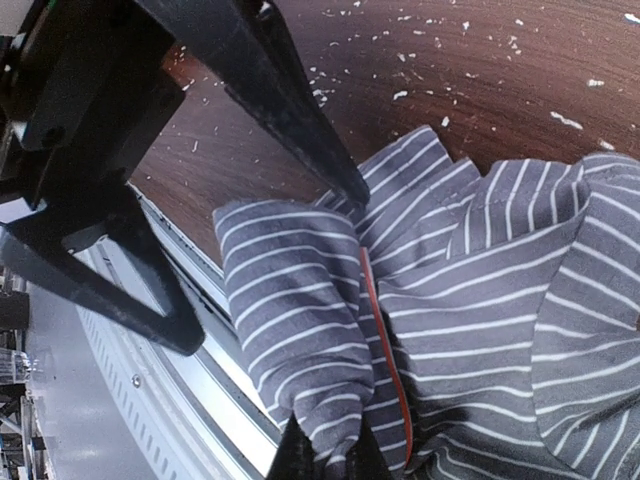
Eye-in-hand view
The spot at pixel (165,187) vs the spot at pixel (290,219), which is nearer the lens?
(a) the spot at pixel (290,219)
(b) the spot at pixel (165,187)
(a)

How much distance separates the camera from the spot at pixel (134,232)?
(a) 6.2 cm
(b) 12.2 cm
(b)

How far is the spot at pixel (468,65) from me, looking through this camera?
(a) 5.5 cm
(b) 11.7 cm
(b)

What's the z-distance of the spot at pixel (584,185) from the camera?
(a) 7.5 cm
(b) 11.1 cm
(a)

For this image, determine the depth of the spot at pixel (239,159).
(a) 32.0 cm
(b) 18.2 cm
(b)

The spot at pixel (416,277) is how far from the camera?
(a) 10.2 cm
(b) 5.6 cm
(a)

